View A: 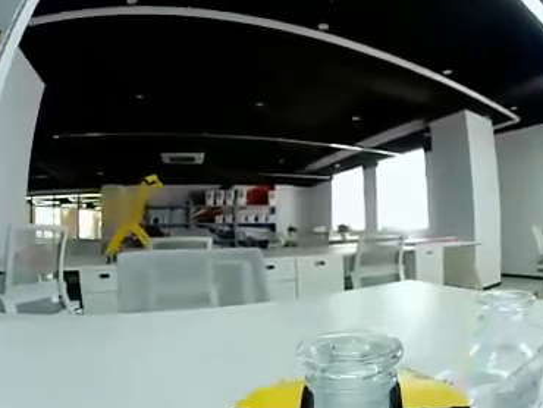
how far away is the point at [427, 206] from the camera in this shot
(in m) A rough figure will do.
4.3

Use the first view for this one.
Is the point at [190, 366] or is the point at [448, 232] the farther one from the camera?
point at [448, 232]

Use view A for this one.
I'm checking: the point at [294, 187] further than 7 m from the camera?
no

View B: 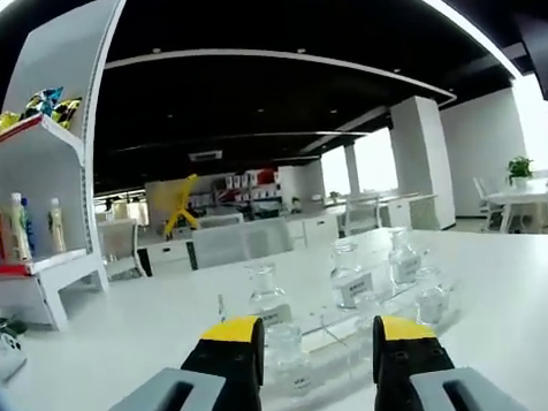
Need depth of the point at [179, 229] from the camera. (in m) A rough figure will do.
2.6

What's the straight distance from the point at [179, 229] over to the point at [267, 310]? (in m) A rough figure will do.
2.6

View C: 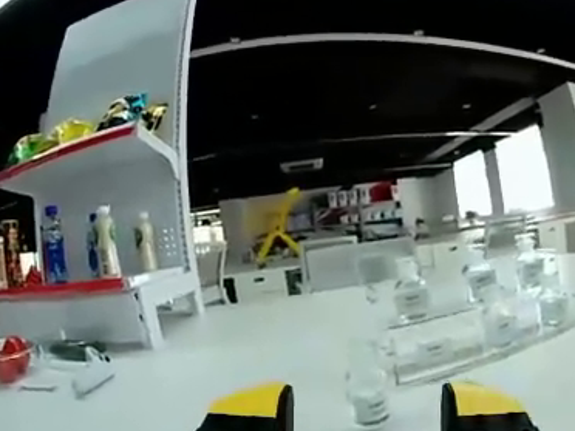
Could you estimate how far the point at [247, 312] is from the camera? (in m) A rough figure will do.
1.0

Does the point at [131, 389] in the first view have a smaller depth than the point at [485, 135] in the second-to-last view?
yes

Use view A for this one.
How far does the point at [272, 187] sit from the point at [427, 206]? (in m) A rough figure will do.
2.8

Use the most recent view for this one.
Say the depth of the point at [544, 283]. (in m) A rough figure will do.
0.4

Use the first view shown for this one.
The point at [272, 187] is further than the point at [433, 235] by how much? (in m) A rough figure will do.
1.6

